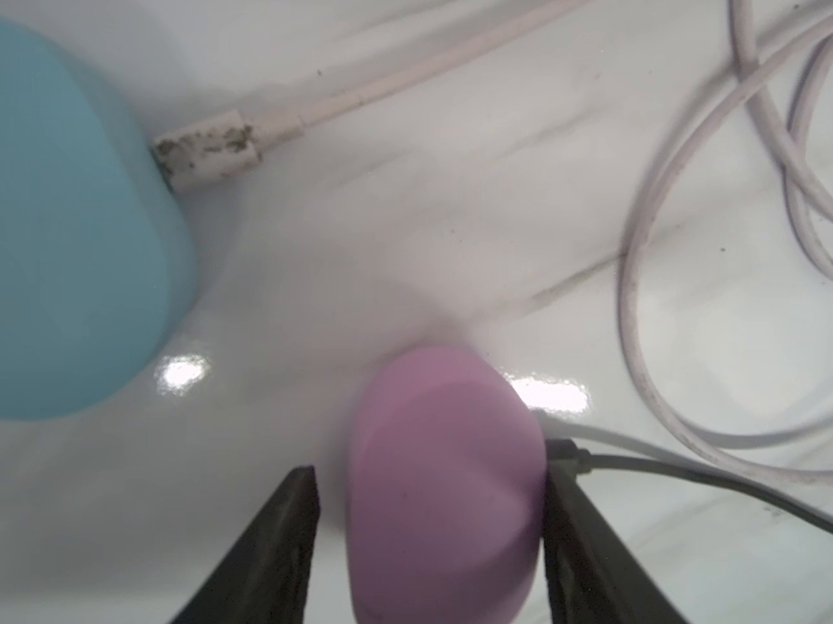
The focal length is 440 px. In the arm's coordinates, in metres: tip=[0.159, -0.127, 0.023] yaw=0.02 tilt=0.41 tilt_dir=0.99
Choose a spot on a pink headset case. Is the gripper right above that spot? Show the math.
Pink headset case: pixel (440, 507)
Spot straight below the gripper: (430, 494)
Error right in the picture ≈ -0.002 m
Error up in the picture ≈ 0.008 m (measured parallel to the ground, though from here the point appears below the landing spot)
Picture right, in the arm's axes = (cos(yaw), sin(yaw)) = (cos(0.02), sin(0.02)) = (1.000, 0.020)
Picture up, in the arm's axes = (-sin(yaw), cos(yaw)) = (-0.020, 1.000)
Move = error right * picture right + error up * picture up = -0.002 * (1.000, 0.020) + 0.008 * (-0.020, 1.000) = (-0.002, 0.008) m
Target = tip + move = (0.159, -0.127) + (-0.002, 0.008) = (0.157, -0.119) m
Distance to move = sqrt((-0.002)^2 + 0.008^2) = 0.008 m
Lined up (within 0.02 m)? 0.008 < 0.02, so yes
